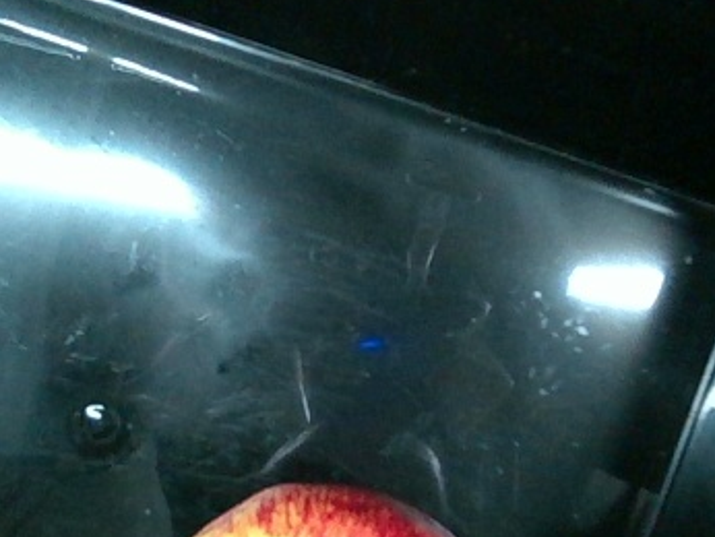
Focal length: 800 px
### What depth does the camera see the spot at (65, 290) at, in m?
Looks like 0.214 meters.

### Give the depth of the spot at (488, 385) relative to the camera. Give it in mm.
206 millimeters, roughly.

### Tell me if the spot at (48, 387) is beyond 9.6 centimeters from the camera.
yes

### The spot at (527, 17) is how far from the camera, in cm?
Depth: 15.3 centimeters.

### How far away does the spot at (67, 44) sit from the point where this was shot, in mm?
Depth: 219 millimeters.

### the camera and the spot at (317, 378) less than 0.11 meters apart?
no

